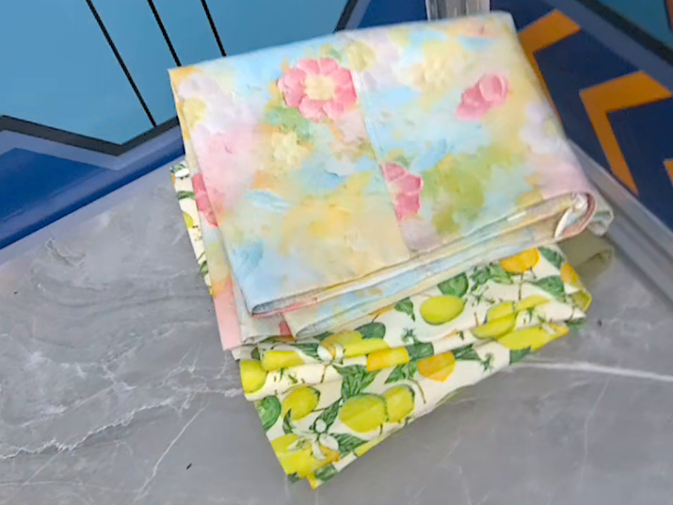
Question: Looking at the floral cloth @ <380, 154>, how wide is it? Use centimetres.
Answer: 20.7 cm

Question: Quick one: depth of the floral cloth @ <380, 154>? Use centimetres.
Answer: 37.8 cm

